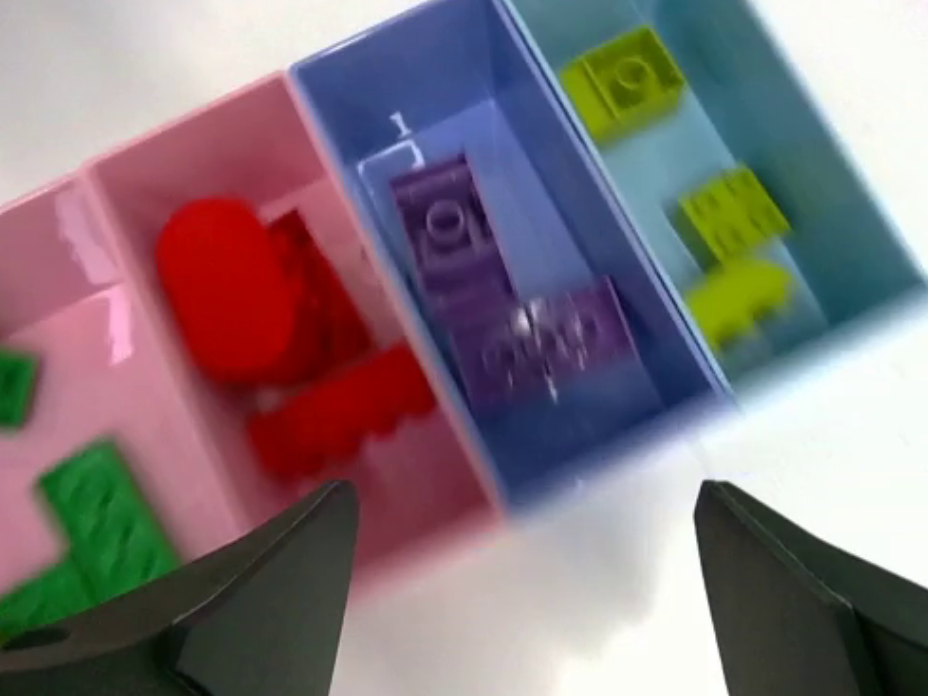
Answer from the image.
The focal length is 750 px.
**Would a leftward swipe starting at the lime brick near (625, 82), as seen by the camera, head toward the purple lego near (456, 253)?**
Yes

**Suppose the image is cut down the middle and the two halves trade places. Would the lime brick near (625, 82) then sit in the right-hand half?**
No

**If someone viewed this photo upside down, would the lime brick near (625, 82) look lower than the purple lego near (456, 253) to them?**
Yes

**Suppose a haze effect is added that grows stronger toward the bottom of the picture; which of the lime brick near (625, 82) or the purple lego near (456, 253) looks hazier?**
The purple lego

